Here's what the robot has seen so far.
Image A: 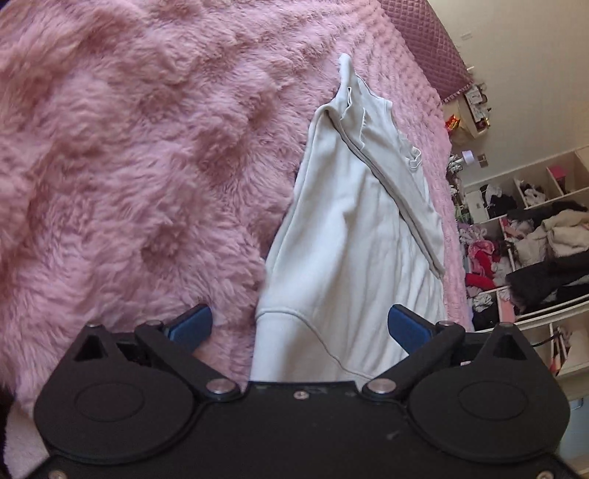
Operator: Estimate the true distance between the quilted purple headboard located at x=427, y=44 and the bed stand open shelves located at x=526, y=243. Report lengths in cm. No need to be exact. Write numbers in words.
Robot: One hundred eighty centimetres
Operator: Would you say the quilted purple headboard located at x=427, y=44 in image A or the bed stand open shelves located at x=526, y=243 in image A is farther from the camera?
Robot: The bed stand open shelves
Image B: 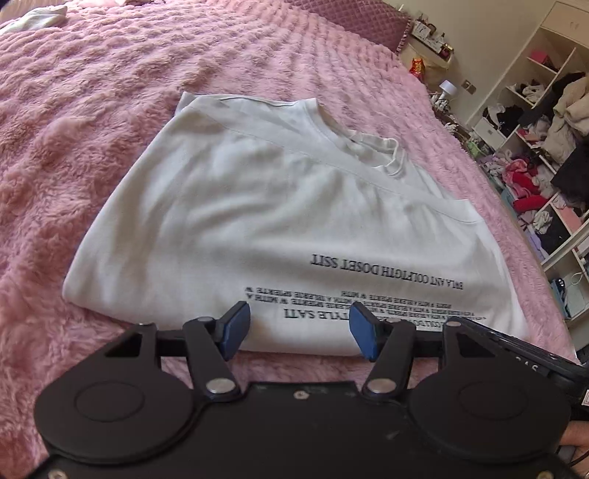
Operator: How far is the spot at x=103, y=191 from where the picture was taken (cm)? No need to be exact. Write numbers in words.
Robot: Seventeen centimetres
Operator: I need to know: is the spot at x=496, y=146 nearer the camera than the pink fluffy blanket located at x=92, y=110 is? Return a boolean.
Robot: False
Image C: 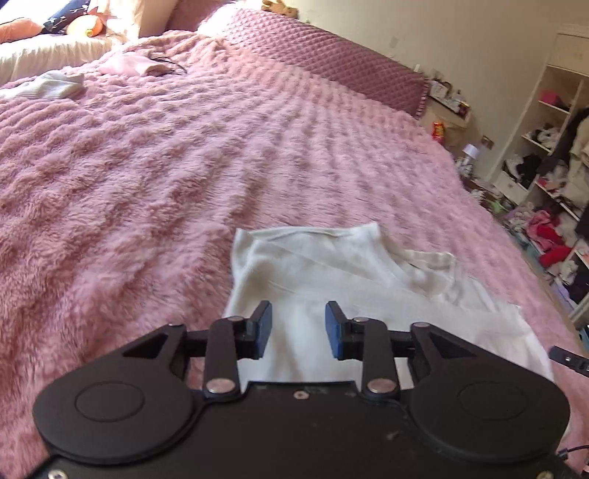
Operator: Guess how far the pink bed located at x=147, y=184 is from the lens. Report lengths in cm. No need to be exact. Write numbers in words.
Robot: Twenty-nine centimetres
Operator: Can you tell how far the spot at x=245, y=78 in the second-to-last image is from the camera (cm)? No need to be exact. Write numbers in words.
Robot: Forty centimetres
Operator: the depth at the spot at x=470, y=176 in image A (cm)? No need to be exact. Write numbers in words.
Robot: Two hundred forty-five centimetres
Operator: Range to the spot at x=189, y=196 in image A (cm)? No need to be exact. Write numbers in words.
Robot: Fourteen centimetres
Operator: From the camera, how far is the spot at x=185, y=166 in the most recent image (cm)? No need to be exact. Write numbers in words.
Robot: Thirty-four centimetres
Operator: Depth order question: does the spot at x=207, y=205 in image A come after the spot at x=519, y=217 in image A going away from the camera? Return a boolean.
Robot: False
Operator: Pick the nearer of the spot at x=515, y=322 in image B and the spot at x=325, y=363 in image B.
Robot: The spot at x=325, y=363 in image B
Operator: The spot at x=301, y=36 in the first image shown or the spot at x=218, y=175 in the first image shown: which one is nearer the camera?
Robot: The spot at x=218, y=175 in the first image shown
